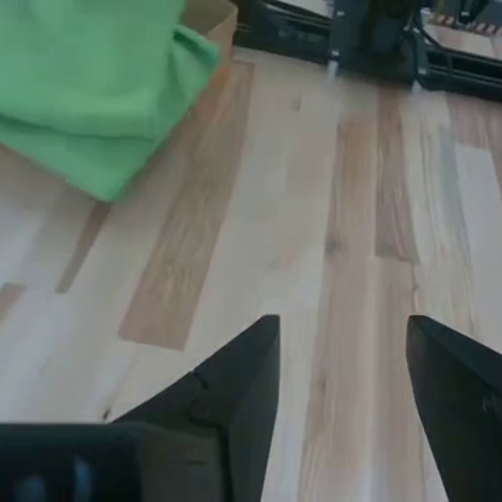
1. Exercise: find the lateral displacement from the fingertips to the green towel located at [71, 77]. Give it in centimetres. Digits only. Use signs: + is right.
-18.5
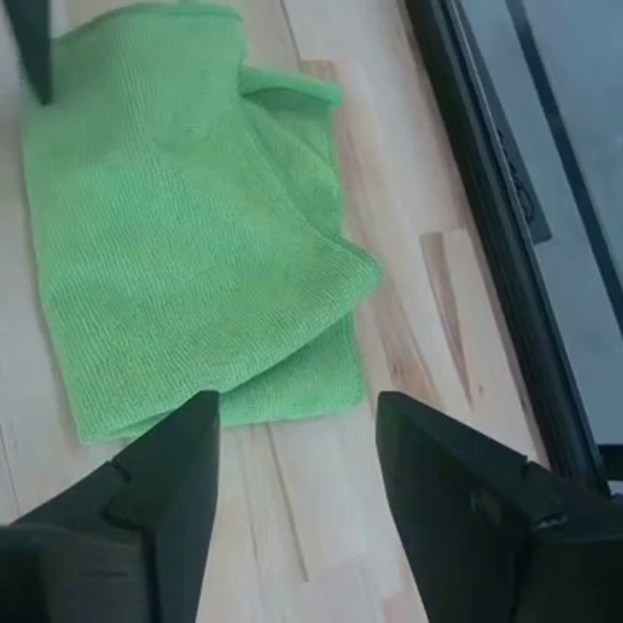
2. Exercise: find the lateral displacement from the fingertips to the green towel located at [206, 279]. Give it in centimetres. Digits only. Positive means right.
-3.0
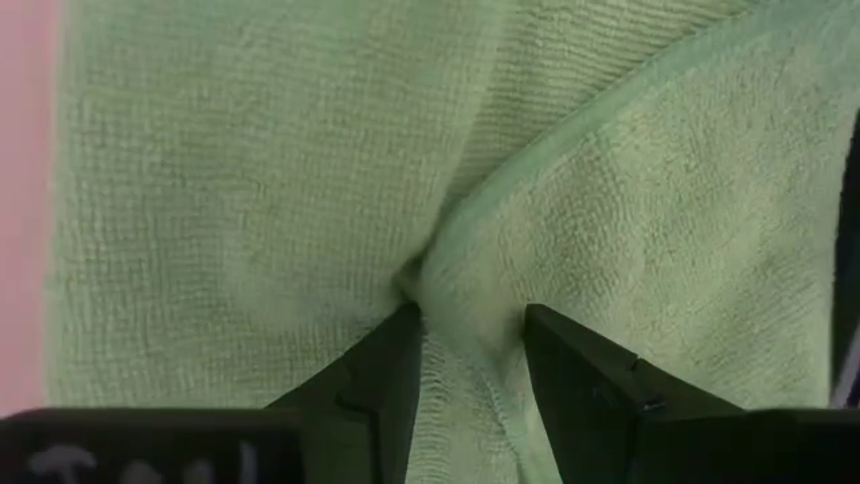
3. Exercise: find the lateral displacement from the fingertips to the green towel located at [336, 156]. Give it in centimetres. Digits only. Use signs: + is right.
-3.0
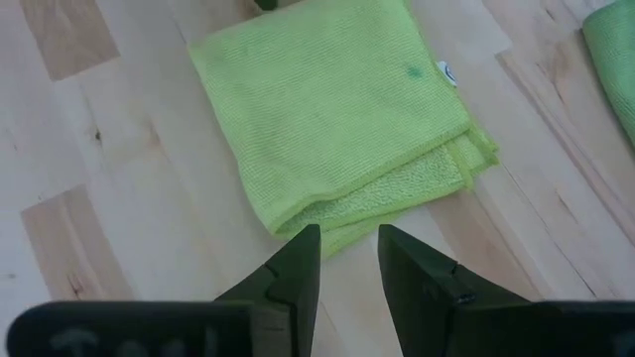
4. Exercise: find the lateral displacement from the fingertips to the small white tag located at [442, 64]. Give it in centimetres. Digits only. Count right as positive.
+7.8
